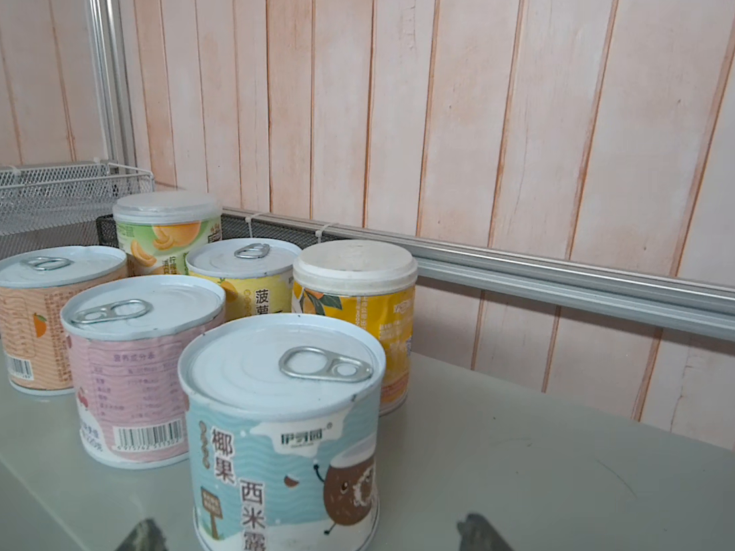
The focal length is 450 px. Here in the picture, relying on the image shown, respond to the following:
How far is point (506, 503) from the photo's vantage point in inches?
7.45

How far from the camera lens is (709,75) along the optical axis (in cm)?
35.6

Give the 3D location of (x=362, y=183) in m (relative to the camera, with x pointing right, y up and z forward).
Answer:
(-0.010, 0.096, 0.506)

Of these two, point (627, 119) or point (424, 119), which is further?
point (424, 119)

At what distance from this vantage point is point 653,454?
22.7 cm

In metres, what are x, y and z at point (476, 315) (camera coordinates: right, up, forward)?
(0.106, -0.039, 0.475)

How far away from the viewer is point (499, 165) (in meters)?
0.436

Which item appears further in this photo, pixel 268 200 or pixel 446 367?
pixel 268 200

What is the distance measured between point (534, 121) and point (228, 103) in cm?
36.6

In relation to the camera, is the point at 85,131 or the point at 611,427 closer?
the point at 611,427

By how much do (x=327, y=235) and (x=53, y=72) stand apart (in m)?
0.455

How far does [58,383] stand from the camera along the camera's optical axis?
0.750 ft

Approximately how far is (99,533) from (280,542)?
0.075 meters

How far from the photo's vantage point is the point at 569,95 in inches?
15.65

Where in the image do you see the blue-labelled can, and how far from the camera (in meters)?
(287,447), 0.133 meters

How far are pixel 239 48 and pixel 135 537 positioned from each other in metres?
0.563

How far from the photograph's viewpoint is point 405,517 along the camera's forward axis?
0.179 meters

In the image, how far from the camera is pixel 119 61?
62.2cm
